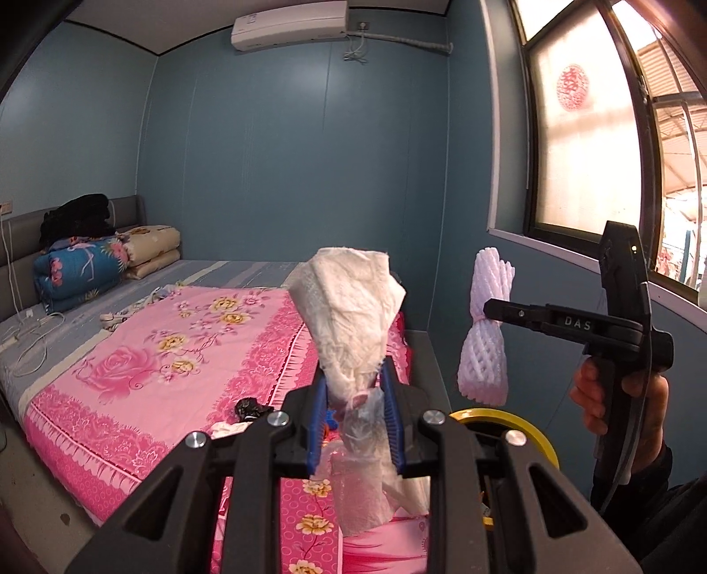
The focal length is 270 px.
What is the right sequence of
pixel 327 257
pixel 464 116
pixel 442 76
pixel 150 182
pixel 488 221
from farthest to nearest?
pixel 150 182 > pixel 442 76 > pixel 464 116 > pixel 488 221 > pixel 327 257

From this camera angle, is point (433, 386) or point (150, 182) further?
point (150, 182)

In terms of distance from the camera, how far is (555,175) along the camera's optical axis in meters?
0.711

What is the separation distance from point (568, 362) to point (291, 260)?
1826mm

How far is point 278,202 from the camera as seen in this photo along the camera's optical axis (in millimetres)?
1825

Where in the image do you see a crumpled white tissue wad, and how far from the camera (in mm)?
(354, 318), 118 mm

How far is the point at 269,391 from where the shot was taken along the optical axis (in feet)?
2.064

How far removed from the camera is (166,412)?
1.627ft

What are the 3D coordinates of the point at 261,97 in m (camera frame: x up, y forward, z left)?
(1.535, 1.544, 0.693)

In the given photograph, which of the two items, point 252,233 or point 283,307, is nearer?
point 283,307

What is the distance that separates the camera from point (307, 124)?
1.614 meters

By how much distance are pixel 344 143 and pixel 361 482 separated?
1927 millimetres

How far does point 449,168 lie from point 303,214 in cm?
106.2

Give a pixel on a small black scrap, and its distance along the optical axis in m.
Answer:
(252,409), 0.517 m

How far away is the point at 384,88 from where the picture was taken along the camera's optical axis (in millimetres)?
1472

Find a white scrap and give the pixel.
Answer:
(230, 428)

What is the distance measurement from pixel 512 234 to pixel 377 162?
3.919 ft

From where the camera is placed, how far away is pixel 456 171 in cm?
143.3

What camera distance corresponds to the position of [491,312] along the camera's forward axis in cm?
22.2

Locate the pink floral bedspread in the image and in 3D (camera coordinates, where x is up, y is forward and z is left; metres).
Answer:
(155, 353), at (-0.175, 0.705, 0.649)

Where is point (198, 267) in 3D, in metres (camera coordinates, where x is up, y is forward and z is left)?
(0.241, 1.770, 1.145)
